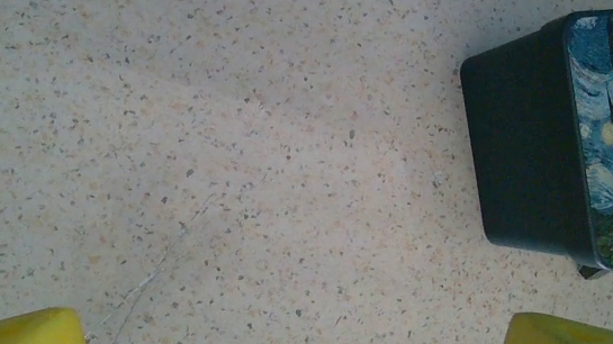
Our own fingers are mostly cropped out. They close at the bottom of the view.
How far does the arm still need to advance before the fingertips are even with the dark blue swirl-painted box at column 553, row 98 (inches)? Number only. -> 5.7
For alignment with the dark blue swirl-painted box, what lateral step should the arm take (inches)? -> 5.1 right
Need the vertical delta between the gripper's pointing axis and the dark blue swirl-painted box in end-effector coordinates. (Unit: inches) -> 0.3 up
